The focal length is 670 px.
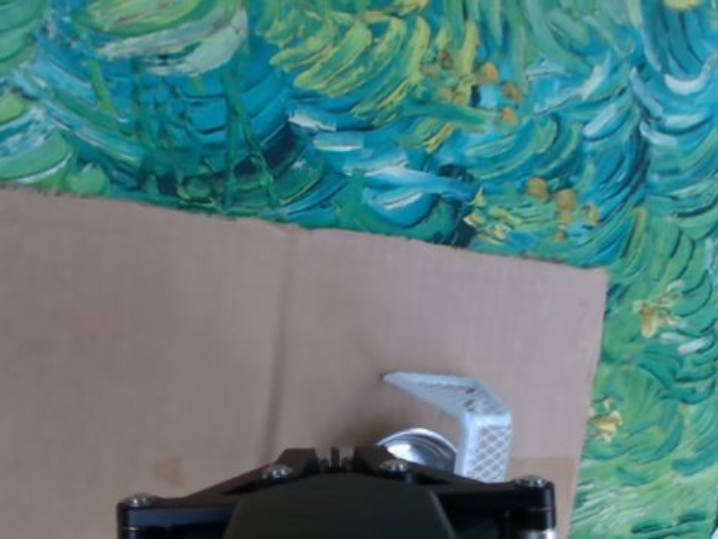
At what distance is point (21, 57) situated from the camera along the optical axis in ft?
0.784

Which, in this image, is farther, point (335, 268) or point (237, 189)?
point (335, 268)

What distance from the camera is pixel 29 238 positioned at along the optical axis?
0.242 m

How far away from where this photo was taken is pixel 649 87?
1.300 ft

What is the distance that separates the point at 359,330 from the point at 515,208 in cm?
11.1

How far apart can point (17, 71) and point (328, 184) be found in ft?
0.424

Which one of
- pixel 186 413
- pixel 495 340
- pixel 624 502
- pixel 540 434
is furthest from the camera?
pixel 624 502

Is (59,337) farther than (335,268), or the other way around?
(335,268)

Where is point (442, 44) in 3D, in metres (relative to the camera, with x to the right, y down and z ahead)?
(0.039, -0.107, 0.325)

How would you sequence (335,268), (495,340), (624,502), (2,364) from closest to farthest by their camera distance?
1. (2,364)
2. (335,268)
3. (495,340)
4. (624,502)

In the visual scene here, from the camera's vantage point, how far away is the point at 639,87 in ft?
1.286

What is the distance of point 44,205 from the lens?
0.244 meters

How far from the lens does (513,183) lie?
356 millimetres

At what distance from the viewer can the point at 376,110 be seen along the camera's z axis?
12.24 inches

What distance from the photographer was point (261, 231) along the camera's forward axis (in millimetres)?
285

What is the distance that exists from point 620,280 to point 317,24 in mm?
233

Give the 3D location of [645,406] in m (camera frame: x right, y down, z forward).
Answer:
(0.180, 0.086, 0.430)

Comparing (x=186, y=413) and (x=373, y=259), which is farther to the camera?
(x=373, y=259)

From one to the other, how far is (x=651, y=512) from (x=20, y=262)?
408 millimetres

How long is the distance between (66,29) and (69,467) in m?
0.163

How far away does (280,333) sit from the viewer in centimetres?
29.4

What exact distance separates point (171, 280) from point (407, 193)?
0.120m

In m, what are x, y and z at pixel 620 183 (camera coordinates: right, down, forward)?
(0.150, -0.049, 0.394)
